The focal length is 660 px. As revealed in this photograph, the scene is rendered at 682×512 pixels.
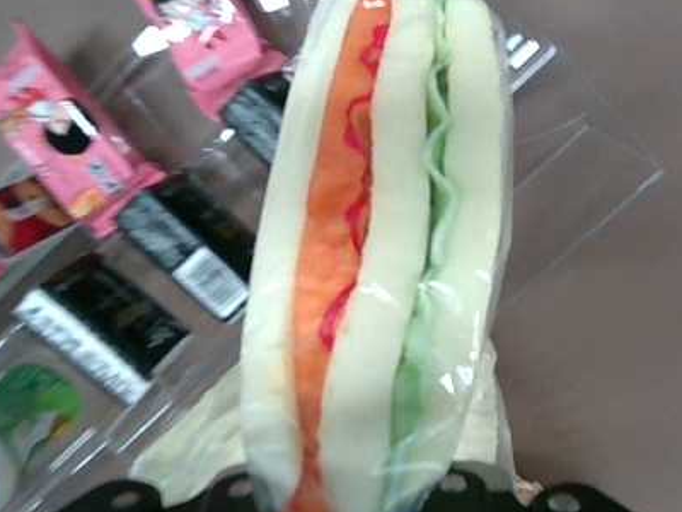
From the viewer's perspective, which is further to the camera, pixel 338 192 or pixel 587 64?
pixel 587 64

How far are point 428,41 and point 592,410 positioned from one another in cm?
39.3

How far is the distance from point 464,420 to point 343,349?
2.4cm

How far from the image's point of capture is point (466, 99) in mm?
141

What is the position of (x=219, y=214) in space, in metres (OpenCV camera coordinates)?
(-0.061, -0.022, 0.346)

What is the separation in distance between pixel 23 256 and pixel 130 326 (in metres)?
0.090

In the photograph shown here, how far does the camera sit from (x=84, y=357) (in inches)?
13.61

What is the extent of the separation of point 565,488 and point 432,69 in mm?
91

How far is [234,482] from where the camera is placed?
117 mm

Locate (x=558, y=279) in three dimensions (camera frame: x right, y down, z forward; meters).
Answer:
(0.151, 0.016, 0.444)

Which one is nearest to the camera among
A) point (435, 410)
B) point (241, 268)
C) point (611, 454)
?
point (435, 410)

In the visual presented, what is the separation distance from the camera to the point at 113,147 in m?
0.396

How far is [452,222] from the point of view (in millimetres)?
126

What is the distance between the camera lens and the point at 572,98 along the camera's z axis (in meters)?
0.406

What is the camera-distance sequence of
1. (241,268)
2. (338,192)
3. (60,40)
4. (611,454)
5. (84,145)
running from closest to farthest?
(338,192) < (241,268) < (84,145) < (60,40) < (611,454)

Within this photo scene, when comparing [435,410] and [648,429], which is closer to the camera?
[435,410]

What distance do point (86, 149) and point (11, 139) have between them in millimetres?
45

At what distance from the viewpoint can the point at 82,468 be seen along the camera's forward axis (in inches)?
20.23

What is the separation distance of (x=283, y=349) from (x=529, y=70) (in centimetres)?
34.2

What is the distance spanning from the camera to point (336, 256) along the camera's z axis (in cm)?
12.8

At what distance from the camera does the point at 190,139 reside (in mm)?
451

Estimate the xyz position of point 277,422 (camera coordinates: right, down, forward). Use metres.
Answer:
(-0.010, 0.028, 0.115)
